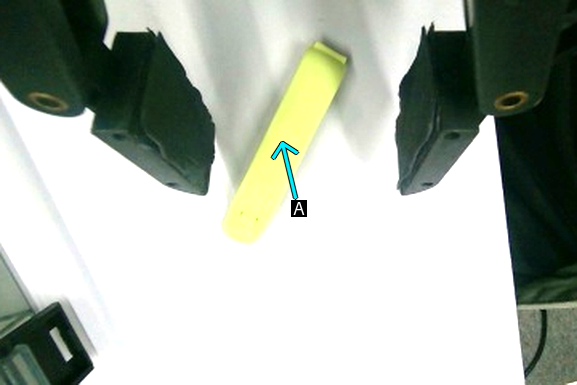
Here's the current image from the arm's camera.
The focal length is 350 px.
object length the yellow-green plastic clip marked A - 2.7 in
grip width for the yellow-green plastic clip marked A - 0.5 in
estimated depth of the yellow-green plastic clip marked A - 4.2 in
